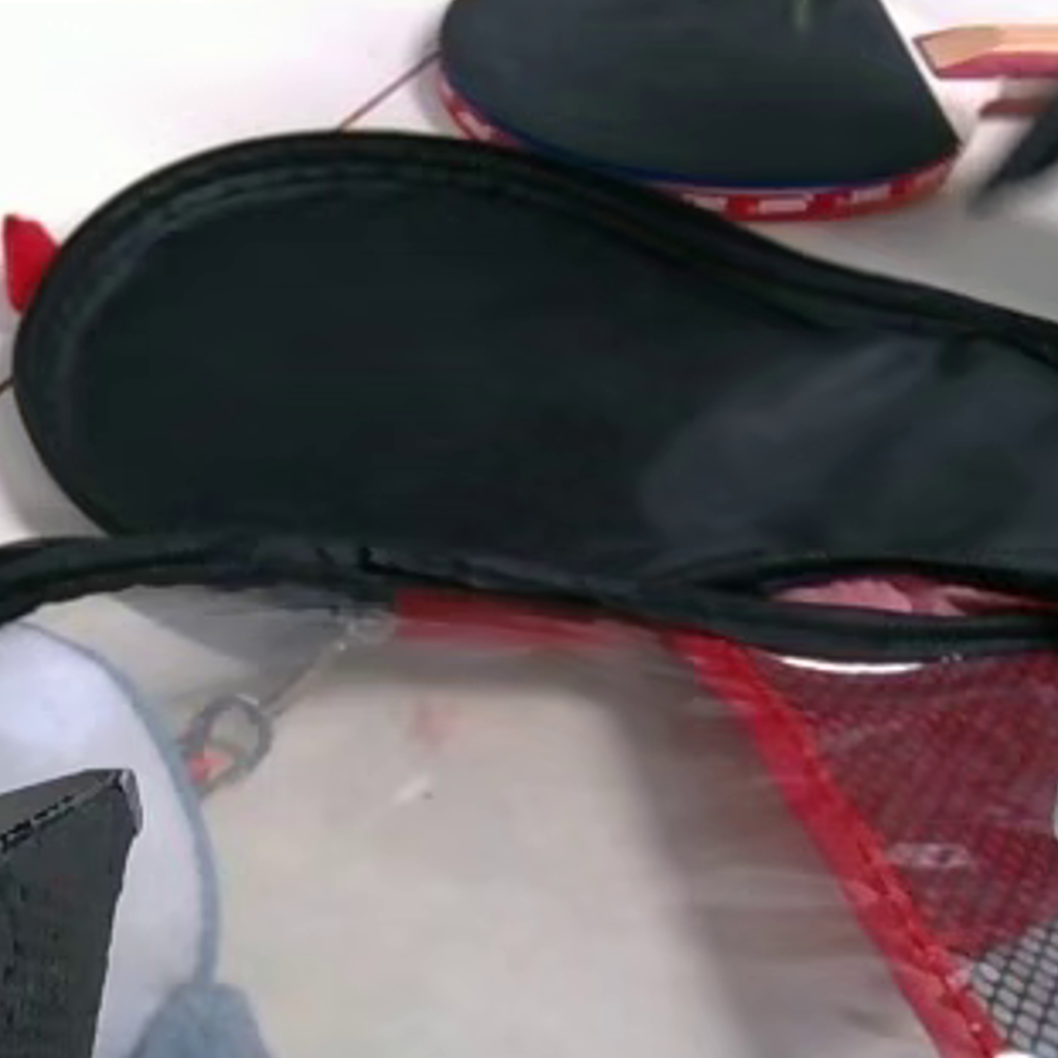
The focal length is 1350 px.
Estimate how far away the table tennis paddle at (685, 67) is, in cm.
39.5
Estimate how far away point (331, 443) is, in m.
0.28
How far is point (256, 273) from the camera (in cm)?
31.9
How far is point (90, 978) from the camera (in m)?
0.09
